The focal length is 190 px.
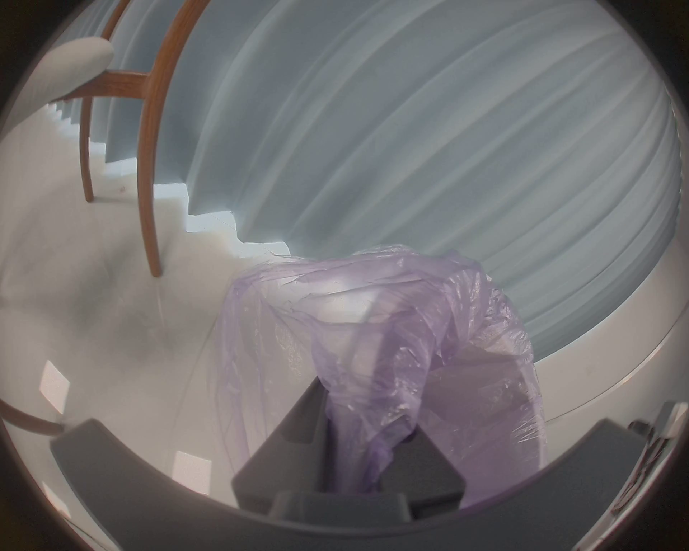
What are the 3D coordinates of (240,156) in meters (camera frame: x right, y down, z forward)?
(-0.257, -0.293, 0.371)

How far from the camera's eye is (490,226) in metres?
0.465

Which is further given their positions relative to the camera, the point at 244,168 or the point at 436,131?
the point at 244,168

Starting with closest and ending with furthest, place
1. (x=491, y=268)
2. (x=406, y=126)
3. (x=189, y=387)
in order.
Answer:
(x=189, y=387), (x=406, y=126), (x=491, y=268)

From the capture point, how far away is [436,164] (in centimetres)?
35.1

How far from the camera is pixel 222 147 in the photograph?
0.323 m

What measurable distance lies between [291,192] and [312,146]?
126mm

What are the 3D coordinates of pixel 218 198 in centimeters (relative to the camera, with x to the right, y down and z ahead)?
(-35.5, -21.7, 43.6)

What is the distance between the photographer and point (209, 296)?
388mm

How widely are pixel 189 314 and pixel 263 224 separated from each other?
0.960 ft

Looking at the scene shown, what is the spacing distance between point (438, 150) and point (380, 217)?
226 mm

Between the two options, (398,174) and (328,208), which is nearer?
(398,174)

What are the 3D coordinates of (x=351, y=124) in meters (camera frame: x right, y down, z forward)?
(0.013, -0.311, 0.317)

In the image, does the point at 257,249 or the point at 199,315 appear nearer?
the point at 199,315

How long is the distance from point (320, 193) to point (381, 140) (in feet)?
0.669

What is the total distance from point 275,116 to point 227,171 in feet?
0.590

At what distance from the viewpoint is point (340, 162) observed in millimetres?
409

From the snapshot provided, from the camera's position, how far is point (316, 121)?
0.913 ft

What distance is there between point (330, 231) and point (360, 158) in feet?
0.632

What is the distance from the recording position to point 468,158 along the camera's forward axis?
14.43 inches

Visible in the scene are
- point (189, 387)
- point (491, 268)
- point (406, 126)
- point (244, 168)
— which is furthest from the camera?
point (491, 268)

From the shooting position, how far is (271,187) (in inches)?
14.75

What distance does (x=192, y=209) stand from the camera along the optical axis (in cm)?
40.6
